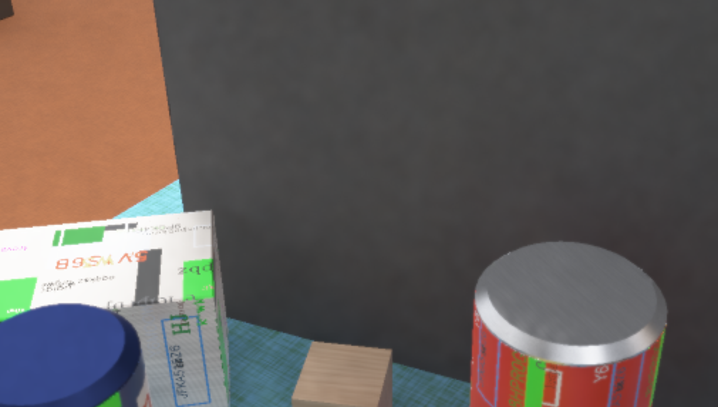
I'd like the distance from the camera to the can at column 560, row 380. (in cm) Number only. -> 30.5
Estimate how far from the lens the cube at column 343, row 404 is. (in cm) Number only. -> 40.3
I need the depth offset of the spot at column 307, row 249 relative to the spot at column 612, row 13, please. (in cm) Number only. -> 12.3
